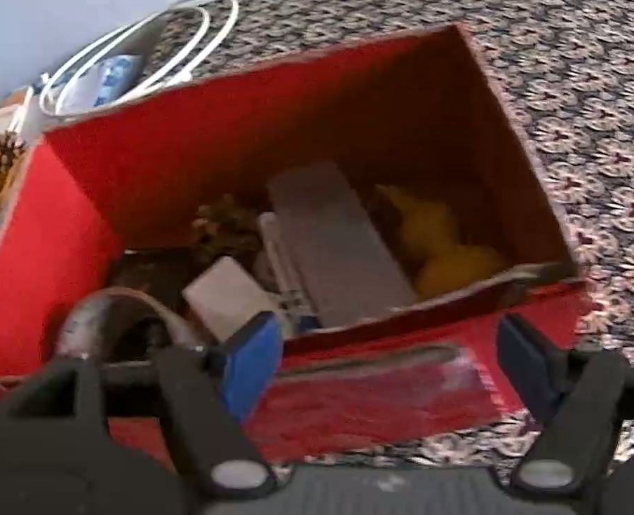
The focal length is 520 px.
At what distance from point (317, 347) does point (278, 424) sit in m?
0.072

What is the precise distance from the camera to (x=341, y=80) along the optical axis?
11.98 inches

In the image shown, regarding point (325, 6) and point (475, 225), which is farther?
point (325, 6)

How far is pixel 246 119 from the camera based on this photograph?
32.3 cm

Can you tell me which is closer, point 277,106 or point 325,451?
point 325,451

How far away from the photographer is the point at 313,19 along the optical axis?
0.550 m

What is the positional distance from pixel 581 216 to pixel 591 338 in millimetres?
92

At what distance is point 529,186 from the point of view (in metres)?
0.212

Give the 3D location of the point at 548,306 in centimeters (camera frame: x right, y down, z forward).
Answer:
(8.1, 1.9, 17.2)

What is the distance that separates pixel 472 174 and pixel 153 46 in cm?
48.8

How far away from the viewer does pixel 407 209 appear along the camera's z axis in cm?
33.2

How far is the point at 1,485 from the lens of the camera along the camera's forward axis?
0.185ft

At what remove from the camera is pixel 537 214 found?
20.8 cm

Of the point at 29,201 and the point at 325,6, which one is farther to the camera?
the point at 325,6

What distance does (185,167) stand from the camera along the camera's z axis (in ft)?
1.149

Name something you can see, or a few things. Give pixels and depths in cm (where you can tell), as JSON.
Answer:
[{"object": "red cardboard box", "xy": [50, 235], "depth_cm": 31.5}, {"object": "grey case", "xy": [337, 242], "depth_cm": 31.0}, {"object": "coiled white cable", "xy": [148, 59]}, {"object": "pine cone", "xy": [225, 221], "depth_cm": 34.9}, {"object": "white bottle", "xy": [225, 298], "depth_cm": 31.7}]

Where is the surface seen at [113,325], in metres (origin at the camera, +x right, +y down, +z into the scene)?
(-0.123, 0.043, 0.296)

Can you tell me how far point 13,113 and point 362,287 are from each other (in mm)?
562
